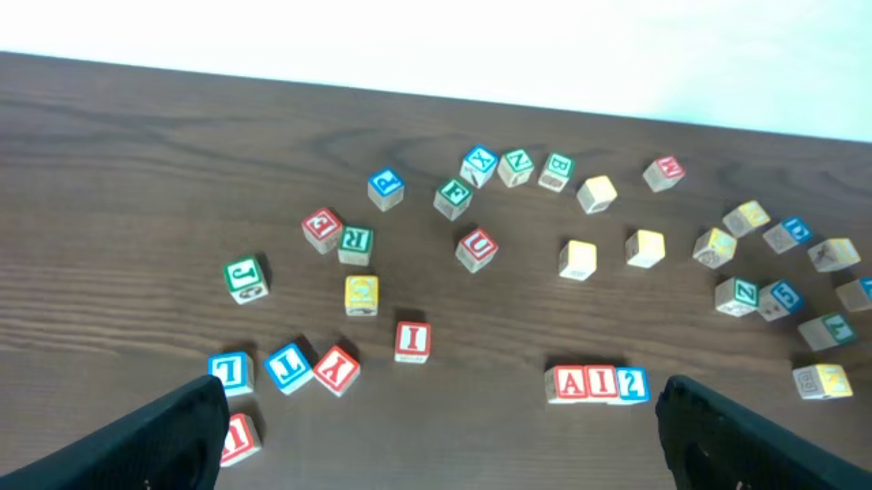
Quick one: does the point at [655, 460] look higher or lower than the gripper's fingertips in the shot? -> Lower
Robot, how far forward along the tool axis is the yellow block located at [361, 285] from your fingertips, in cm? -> Approx. 29 centimetres
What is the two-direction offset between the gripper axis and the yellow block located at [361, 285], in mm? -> Left: 73 millimetres; down: 147 millimetres
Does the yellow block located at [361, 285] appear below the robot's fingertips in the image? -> No
